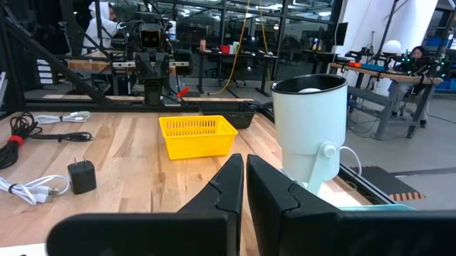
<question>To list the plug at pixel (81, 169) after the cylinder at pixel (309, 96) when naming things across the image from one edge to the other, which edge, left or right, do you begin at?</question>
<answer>Right.</answer>
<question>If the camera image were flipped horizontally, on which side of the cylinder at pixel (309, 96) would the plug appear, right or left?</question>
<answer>Right.</answer>
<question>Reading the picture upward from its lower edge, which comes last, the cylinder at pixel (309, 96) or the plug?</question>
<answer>The cylinder.</answer>
